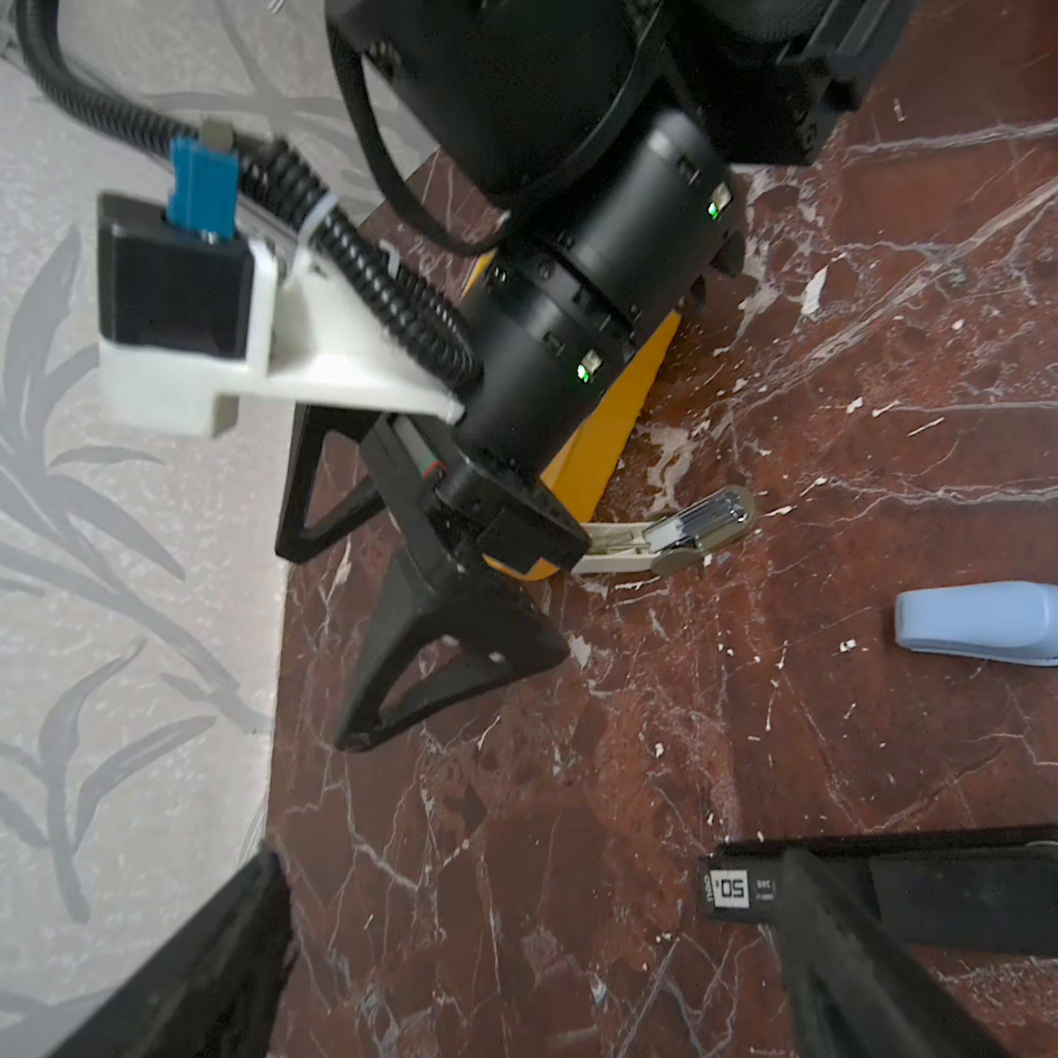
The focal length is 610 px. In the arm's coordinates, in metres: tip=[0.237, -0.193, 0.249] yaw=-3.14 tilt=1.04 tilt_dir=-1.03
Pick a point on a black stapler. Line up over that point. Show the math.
Black stapler: at (981, 899)
Spot straight below the gripper: (892, 822)
Error right in the image ≈ 0.035 m
Error up in the image ≈ -0.019 m
Image right, in the arm's axes = (cos(yaw), sin(yaw)) = (cos(-3.14), sin(-3.14)) = (-1.000, -0.002)
Image up, in the arm's axes = (-sin(yaw), cos(yaw)) = (0.002, -1.000)
Move = error right · image right + error up · image up = 0.035 · (-1.000, -0.002) + (-0.019) · (0.002, -1.000) = (-0.035, 0.019) m
Goal = tip + move = (0.237, -0.193) + (-0.035, 0.019) = (0.202, -0.174) m
Length of the move = √((-0.035)² + 0.019²) = 0.040 m
Already lined up (within 0.02 m)? 0.040 ≥ 0.02, so no
